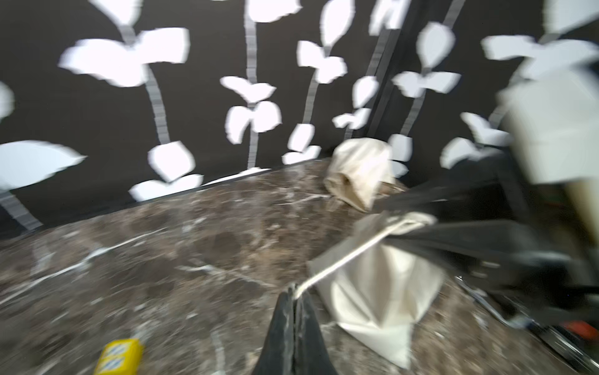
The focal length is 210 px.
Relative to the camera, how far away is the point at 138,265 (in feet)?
1.14

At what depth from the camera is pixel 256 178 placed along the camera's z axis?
57.4 cm

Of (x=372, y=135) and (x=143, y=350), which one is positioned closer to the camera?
(x=143, y=350)

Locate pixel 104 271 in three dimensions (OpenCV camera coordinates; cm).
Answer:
(-29.9, 13.2, 33.1)

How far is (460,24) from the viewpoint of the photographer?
0.54m

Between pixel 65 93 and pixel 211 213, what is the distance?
0.29 metres

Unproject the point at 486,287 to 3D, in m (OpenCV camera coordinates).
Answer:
(0.136, 0.070, 0.148)

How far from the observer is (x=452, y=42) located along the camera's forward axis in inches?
22.08

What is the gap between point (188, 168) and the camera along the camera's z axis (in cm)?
50.3

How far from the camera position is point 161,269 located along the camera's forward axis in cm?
34.9

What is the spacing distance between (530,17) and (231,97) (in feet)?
2.17

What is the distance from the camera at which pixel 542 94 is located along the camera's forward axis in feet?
0.29

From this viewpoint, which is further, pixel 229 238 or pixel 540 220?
pixel 229 238

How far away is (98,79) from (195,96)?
14.4 centimetres

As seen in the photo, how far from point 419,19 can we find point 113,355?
0.93 metres

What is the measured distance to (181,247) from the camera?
38.4 cm

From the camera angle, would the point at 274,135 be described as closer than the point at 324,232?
No
